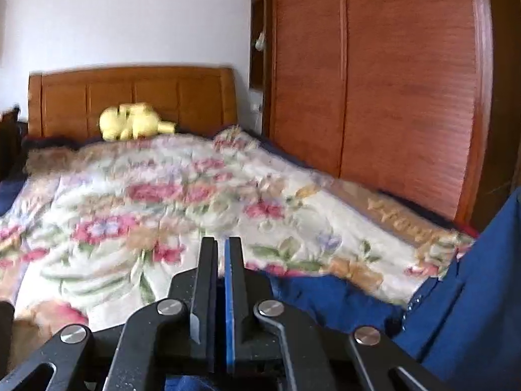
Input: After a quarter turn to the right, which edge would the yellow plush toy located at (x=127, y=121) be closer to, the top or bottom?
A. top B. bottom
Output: A. top
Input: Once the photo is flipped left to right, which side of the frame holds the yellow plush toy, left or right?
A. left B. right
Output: B. right
